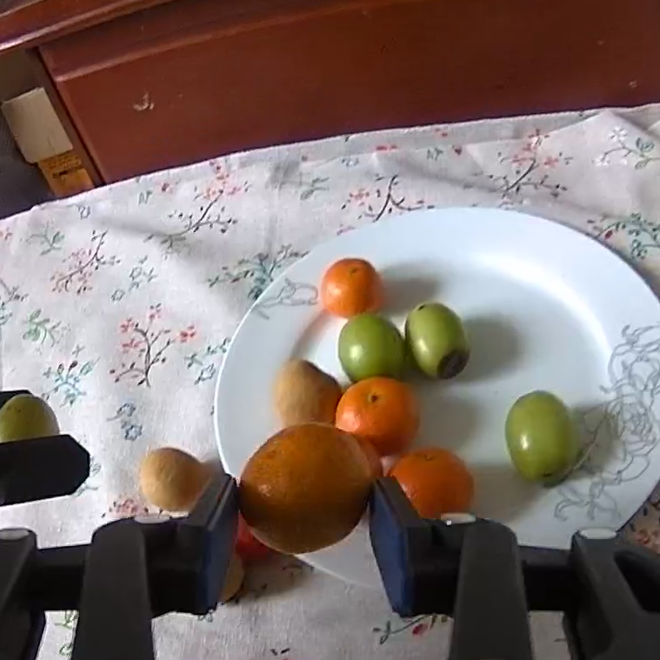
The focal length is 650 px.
[request] Based on this photo, what's the distance between the green fruit at column 543, row 434 and the white plate at column 557, row 316?
[reply] ~8.2 cm
[request] Can you tell how far the white plate at column 557, row 316 is from the camera?
[reply] ~28.2 cm
[request] Set the gripper width for the brown fruit at column 306, row 481: how wide is it?
[reply] ~3.0 cm
[request] Give me the range from the camera to the brown fruit at column 306, row 481.
[reply] ~13.6 cm
[request] Let me check the distance from the brown fruit at column 306, row 481 to the orange at column 378, row 410.
[reply] ~11.5 cm
